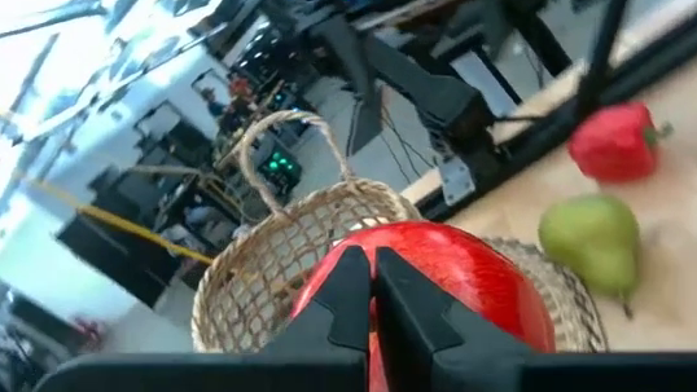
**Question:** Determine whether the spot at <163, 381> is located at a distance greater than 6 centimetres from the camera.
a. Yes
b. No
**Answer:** b

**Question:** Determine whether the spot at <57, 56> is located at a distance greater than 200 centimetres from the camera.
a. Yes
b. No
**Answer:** a

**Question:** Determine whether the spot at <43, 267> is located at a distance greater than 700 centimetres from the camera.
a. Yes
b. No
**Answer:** b

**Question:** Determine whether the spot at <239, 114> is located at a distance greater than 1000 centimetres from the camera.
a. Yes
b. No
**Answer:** b

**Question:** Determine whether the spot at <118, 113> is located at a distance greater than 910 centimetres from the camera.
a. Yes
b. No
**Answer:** b

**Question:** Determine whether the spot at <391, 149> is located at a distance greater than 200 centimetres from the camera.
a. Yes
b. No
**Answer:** a

